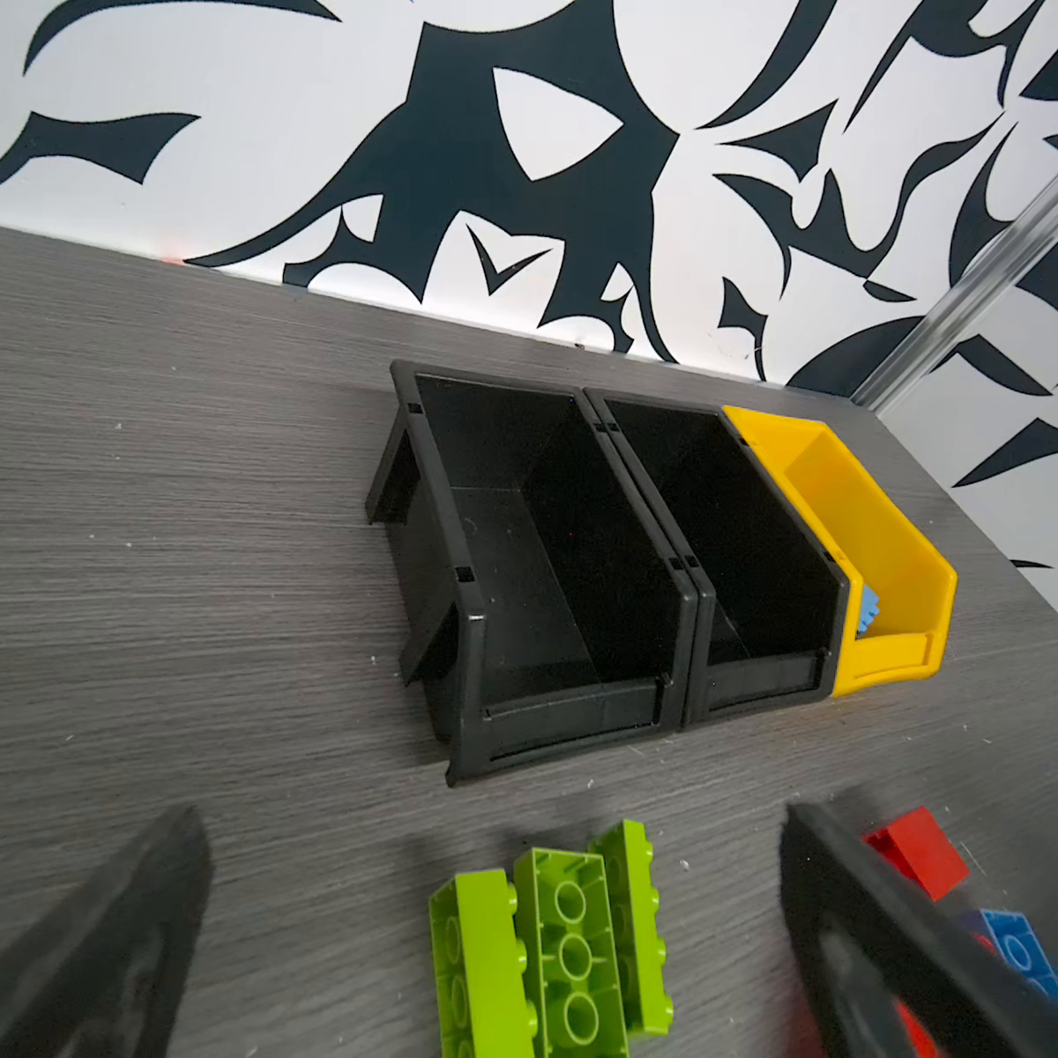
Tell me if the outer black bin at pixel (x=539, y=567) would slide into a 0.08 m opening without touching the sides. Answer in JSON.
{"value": false}
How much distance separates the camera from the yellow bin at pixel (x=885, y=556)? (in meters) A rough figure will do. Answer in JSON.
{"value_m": 0.41}
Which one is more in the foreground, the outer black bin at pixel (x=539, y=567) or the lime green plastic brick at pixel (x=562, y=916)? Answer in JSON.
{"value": "lime green plastic brick"}
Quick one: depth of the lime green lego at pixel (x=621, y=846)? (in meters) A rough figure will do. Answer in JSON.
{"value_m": 0.24}
